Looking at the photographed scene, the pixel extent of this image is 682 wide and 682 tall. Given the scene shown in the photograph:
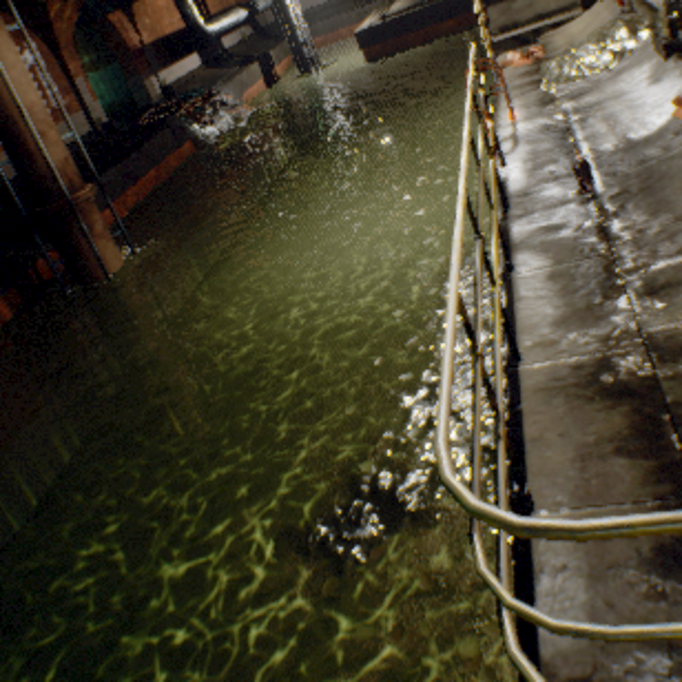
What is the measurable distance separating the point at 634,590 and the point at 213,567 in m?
10.0

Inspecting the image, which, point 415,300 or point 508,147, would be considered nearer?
point 508,147

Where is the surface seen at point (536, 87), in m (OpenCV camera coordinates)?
(2.90, -3.78, 10.15)

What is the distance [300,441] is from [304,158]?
724 inches

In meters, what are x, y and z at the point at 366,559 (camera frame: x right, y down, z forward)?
(0.35, 3.16, 11.35)

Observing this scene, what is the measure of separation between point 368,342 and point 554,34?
25.0ft

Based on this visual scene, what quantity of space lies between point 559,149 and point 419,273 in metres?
10.9

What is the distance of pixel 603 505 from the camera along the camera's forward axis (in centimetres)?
366

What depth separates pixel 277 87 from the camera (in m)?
29.6

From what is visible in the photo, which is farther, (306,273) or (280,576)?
(306,273)

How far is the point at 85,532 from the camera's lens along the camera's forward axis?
13334 mm

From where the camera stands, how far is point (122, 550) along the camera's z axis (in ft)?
42.6

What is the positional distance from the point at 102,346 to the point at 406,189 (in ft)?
40.7

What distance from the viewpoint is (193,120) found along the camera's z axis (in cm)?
2163

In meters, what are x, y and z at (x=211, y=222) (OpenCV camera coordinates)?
(-4.09, -3.80, 21.83)

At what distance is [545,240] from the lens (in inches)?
240

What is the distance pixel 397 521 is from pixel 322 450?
2672 millimetres

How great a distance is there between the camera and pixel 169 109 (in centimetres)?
2404

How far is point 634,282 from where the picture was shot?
4.92m

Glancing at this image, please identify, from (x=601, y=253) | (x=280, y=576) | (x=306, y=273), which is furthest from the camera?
(x=306, y=273)

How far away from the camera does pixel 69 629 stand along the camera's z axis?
38.7 ft

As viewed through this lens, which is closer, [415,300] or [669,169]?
[669,169]

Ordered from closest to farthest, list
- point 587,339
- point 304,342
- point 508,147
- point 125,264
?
point 587,339 < point 508,147 < point 125,264 < point 304,342
